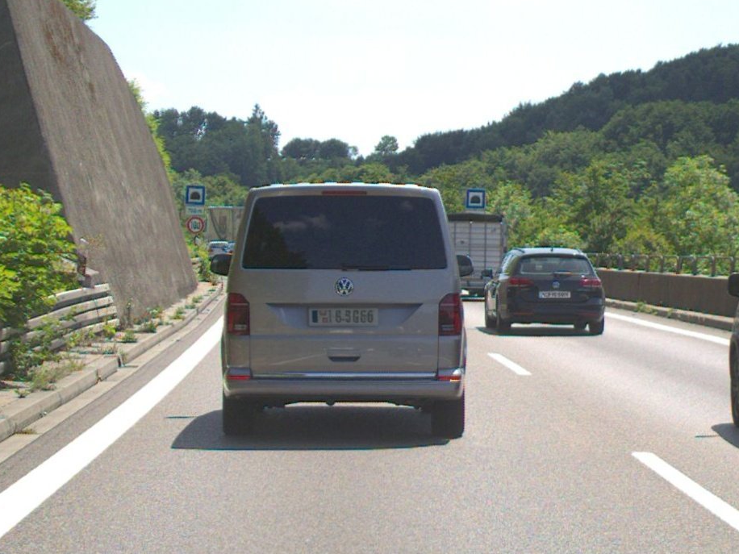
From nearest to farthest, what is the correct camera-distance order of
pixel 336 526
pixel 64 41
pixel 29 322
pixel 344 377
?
pixel 336 526 → pixel 344 377 → pixel 29 322 → pixel 64 41

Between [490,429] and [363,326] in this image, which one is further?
[490,429]

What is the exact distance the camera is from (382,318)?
788 inches

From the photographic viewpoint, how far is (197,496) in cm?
1645

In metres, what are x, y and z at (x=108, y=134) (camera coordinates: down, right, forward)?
(-2.40, -4.43, 47.00)

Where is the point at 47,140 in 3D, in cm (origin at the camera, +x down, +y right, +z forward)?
(-194, -461, 3962)

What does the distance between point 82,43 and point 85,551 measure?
112ft

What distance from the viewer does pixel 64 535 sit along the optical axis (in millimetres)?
14289

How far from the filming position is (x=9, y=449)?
1988cm

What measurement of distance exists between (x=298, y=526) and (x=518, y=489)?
8.11 feet

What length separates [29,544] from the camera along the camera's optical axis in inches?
541

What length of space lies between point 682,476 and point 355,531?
4.25 m

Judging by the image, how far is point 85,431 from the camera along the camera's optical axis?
71.2 ft

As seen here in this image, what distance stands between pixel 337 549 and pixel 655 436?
825 centimetres

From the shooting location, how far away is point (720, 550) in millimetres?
13816

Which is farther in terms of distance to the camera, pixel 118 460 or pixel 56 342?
pixel 56 342

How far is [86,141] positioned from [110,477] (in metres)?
25.3

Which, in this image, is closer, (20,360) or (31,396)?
(31,396)

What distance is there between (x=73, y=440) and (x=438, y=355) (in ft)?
9.45

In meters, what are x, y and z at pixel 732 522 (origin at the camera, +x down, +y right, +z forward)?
(1.34, 2.00, 15.15)

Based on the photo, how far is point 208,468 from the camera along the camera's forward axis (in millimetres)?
18315

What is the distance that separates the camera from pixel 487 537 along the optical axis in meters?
14.5

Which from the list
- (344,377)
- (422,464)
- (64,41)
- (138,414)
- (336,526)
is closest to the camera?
(336,526)
